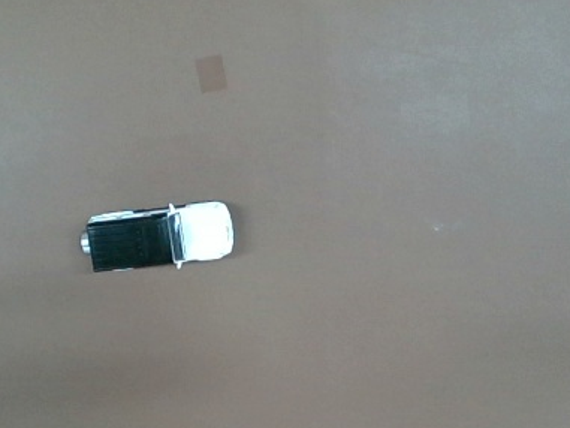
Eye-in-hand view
Camera distance of pixel (x=455, y=301)? Answer in a sentence.
It's 22 in away.
For this image, determine the depth of pixel (x=331, y=104). Answer in a sentence.
It's about 21 in away.
Pixel (x=466, y=20) is how far from the camera? Tell me briefly.
21 in or so.
Compute the norm of the vector from pixel (x=376, y=265) to pixel (x=331, y=104). Tell me briefly.
Looks like 6 in.
Camera-to-pixel (x=376, y=265) range? Answer in a sentence.
It's about 21 in away.
In this picture, how far from the camera is pixel (x=419, y=391)? Tell me briefly.
22 in, roughly.
Give the depth of pixel (x=492, y=36) relative to the camera. Answer in a sentence.
I'd say 21 in.
distance from camera to pixel (x=352, y=42)? Tell me briefly.
About 21 in.
